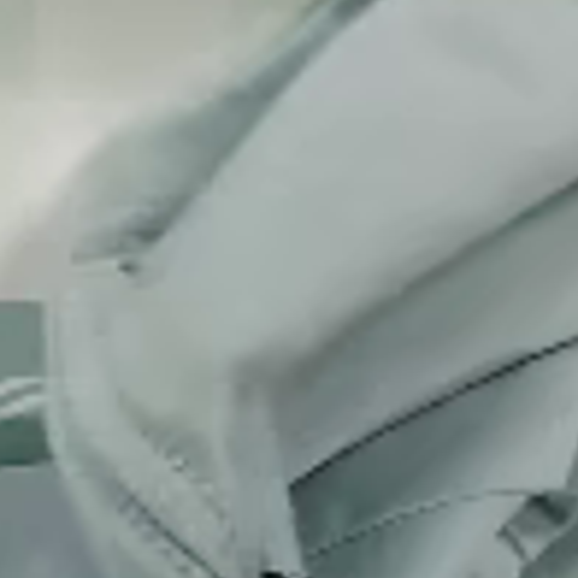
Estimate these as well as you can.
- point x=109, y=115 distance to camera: 27.1 cm
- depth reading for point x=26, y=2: 26.4 cm
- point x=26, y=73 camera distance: 26.4 cm
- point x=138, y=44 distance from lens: 27.3 cm
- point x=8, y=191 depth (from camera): 26.3 cm
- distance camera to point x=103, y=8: 27.0 cm
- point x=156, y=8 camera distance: 27.5 cm
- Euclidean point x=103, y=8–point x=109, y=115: 2.0 cm
